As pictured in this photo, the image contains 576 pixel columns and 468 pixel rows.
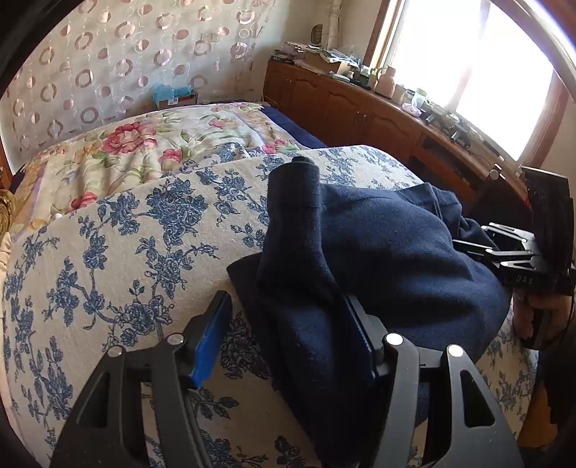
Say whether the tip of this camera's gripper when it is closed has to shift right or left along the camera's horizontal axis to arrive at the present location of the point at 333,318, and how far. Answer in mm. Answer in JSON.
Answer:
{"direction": "right", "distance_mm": 24}

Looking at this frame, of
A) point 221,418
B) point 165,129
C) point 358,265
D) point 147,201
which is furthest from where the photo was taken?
point 165,129

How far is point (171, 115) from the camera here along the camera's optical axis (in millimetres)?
840

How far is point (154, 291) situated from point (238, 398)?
77 millimetres

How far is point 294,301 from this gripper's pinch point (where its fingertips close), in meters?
0.022

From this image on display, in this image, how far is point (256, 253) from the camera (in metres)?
0.140

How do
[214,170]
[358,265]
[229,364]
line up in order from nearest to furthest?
1. [229,364]
2. [358,265]
3. [214,170]

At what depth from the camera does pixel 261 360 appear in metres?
0.104

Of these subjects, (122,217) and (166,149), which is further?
(166,149)

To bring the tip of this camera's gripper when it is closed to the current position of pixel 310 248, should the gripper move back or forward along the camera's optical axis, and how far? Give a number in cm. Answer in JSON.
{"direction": "back", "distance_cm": 2.7}

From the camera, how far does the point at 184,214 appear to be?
0.505 ft

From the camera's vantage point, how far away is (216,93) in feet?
4.897

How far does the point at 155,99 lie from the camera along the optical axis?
1.167 m

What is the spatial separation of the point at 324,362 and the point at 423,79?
1.822 meters

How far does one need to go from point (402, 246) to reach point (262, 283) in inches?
3.29

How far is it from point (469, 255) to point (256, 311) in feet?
0.649

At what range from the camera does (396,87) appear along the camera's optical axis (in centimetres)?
108.0

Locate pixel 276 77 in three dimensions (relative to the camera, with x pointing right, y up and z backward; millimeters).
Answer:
(-85, 1408, -1550)

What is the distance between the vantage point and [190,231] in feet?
0.476

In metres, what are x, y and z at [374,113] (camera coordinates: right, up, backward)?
(0.519, 0.739, -1.078)

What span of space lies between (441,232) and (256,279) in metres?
0.136

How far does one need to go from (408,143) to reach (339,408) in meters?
1.276

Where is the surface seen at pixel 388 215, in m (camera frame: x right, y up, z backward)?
(0.066, 0.016, -0.132)

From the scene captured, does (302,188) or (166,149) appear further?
(166,149)

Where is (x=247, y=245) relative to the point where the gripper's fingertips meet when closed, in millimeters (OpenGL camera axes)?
(-26, 31, -17)

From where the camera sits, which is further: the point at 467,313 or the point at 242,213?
the point at 242,213

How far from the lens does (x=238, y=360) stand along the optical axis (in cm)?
10.2
